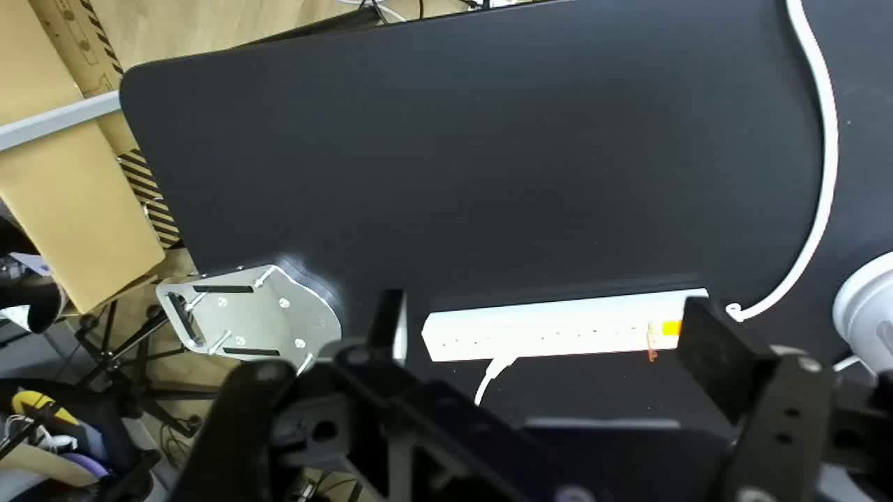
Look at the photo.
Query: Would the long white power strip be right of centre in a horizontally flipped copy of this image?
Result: no
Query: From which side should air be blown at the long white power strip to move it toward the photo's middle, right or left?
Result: right
